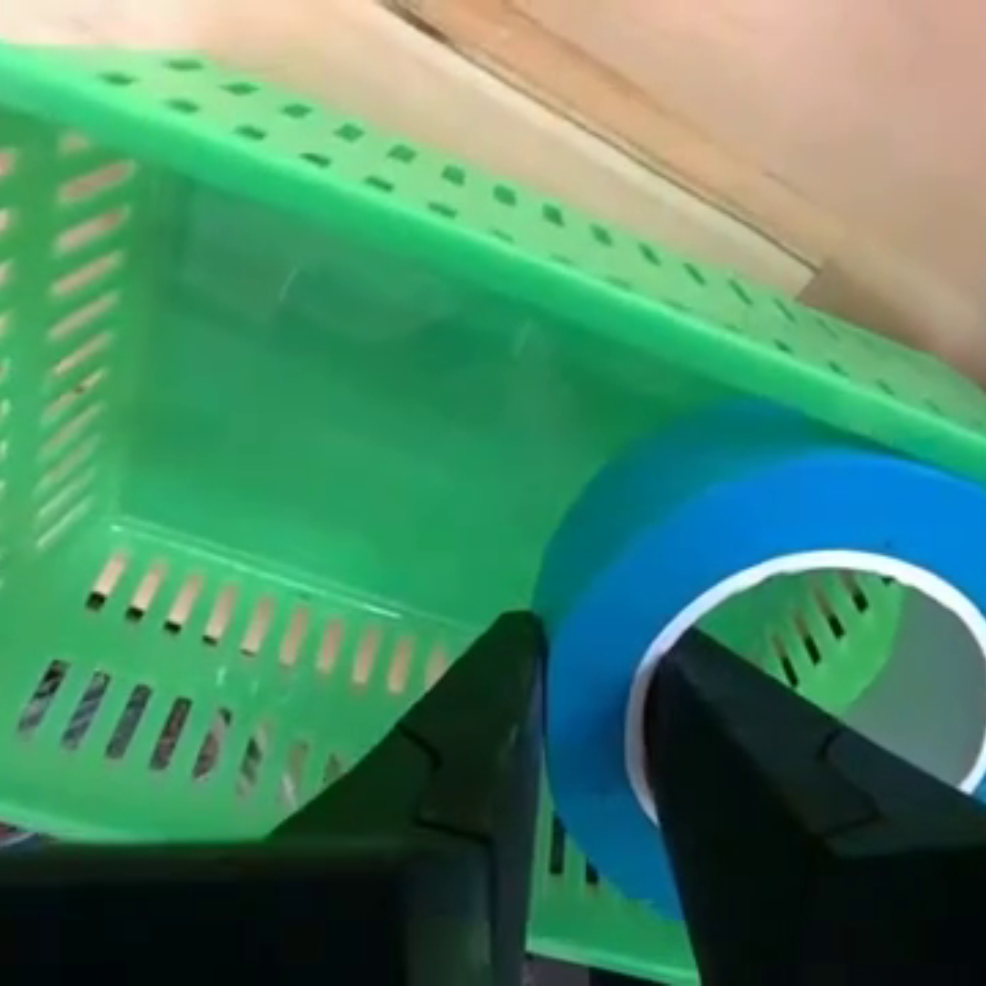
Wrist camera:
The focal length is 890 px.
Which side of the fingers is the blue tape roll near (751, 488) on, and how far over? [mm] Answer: It's 13 mm right.
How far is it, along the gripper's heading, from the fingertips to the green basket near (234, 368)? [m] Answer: About 0.047 m.
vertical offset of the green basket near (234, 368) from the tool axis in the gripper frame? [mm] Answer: It's 25 mm up.
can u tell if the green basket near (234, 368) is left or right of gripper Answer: Should be left.
